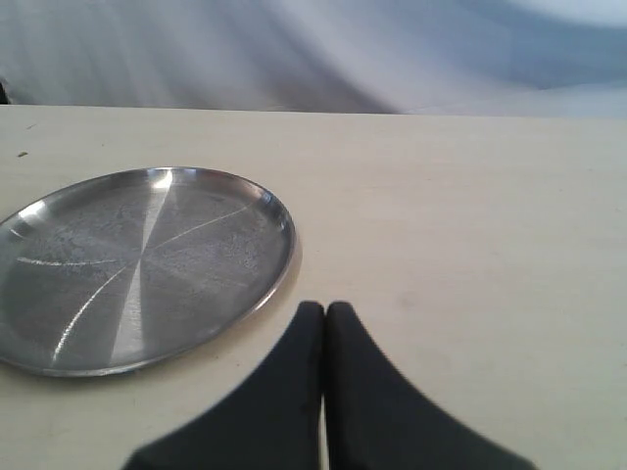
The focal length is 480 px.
- Does pixel (217, 211) sit beyond the 30 cm mark from the camera?
= Yes
- Is pixel (228, 68) at a shallower depth than pixel (176, 330)?
= No
- What is the distance between the camera and pixel (498, 256) (cm)? Number only.
= 40.9
- When you look at this picture and think about how far things are from the camera, which would you say is nearer, pixel (264, 141) or pixel (343, 259)?
= pixel (343, 259)
- Estimate the distance between the camera and pixel (442, 249). Report lengths in cm. Number only.
= 41.7
- how far is it pixel (217, 211) to pixel (228, 68)
Report lengths in cm. Number only.
= 69.1
